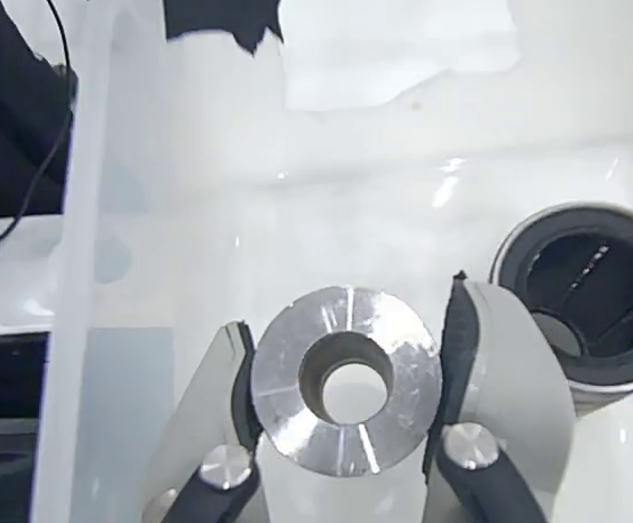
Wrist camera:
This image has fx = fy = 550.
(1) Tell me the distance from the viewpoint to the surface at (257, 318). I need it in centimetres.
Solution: ~22.0 centimetres
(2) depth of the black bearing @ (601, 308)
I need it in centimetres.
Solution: ~15.7 centimetres
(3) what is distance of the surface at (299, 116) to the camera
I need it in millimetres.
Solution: ~213 millimetres
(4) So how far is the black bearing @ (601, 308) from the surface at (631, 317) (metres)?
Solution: ~0.012 metres
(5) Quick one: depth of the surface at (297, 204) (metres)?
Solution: ~0.238 metres
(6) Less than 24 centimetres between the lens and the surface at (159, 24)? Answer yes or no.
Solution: yes
